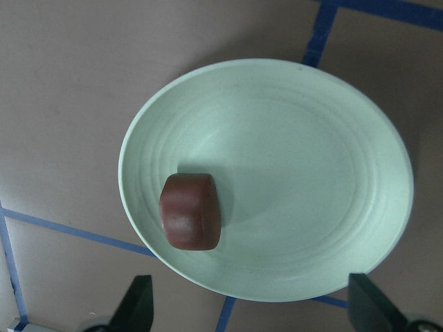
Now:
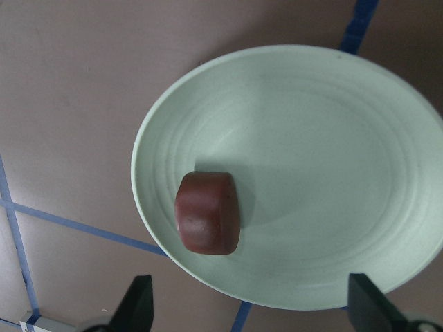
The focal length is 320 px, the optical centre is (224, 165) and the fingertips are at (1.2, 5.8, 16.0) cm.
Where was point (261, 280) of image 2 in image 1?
[242, 275]
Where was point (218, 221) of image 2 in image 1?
[199, 218]
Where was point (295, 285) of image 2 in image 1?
[274, 278]
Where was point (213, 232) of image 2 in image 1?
[195, 228]
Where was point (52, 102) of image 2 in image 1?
[42, 111]
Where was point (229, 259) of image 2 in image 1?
[211, 256]
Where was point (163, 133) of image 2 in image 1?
[148, 137]
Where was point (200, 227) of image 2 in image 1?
[183, 224]
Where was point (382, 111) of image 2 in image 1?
[342, 115]
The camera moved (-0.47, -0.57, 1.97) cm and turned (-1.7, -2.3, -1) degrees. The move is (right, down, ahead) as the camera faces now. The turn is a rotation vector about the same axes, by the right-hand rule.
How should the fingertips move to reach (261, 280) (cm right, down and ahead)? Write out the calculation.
In image 1: (242, 275)
Lens distortion: small
With the camera's turn undone = (242, 275) rotated by (1.7, 2.3, 1) degrees = (253, 265)
Disparity in y = 265 − 280 = -15 px
Pixels from centre = 265 − 165 = 100 px
Depth = (focal length × move down − pixels from centre × move ahead) / disparity = (320 × (-0.57) − 100 × 1.97) / (-15) = (-182.4 − 197) / (-15) = -379.4 / (-15) = 25.3 cm
Right of the camera = (x − centre x) × depth / focal length = (261 − 224) × 25.3 / 320 = 2.9 cm
Down from the camera = (y − centre y) × depth / focal length = (280 − 165) × 25.3 / 320 = 9.1 cm
Offset = (right, down, depth) − fingertips = (2.9, 9.1, 25.3) − (1.2, 5.8, 16.0) = (1.7, 3.3, 9.3) cm
If I closed now, would that point be between the fingertips? no
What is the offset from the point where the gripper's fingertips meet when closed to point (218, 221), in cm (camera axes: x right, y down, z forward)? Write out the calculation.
In image 1: (199, 218)
Lens distortion: small
With the camera's turn undone = (199, 218) rotated by (1.7, 2.3, 1) degrees = (211, 208)
Disparity in y = 208 − 221 = -13 px
Pixels from centre = 208 − 165 = 43 px
Depth = (focal length × move down − pixels from centre × move ahead) / disparity = (320 × (-0.57) − 43 × 1.97) / (-13) = (-182.4 − 84.71) / (-13) = -267.11 / (-13) = 20.5 cm
Right of the camera = (x − centre x) × depth / focal length = (218 − 224) × 20.5 / 320 = -0.4 cm
Down from the camera = (y − centre y) × depth / focal length = (221 − 165) × 20.5 / 320 = 3.6 cm
Offset = (right, down, depth) − fingertips = (-0.4, 3.6, 20.5) − (1.2, 5.8, 16.0) = (-1.6, -2.2, 4.5) cm
If I closed now, would that point be between the fingertips? no
